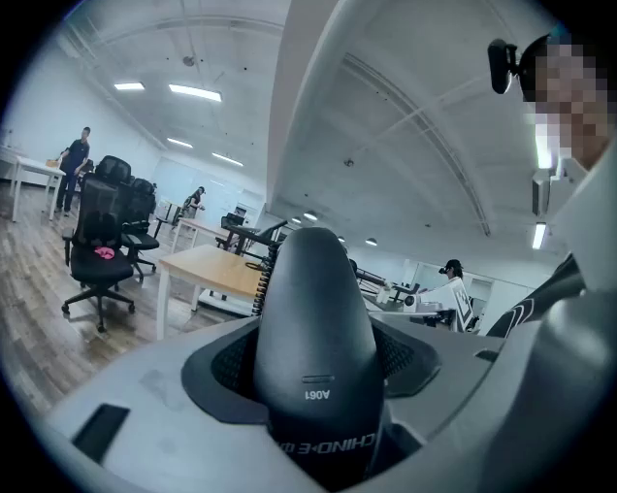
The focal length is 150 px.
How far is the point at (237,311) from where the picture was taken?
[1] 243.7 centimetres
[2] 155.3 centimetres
[2] 155.3 centimetres
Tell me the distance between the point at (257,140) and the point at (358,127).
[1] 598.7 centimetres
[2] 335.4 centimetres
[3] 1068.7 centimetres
[2] 335.4 centimetres
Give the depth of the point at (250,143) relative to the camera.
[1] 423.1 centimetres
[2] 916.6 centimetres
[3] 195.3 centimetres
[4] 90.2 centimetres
[1] 423.1 centimetres
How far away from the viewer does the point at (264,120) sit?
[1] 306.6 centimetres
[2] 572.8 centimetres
[1] 306.6 centimetres
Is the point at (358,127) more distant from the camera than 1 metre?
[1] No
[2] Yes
[2] Yes
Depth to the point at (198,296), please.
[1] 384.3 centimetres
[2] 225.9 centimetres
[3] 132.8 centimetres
[3] 132.8 centimetres
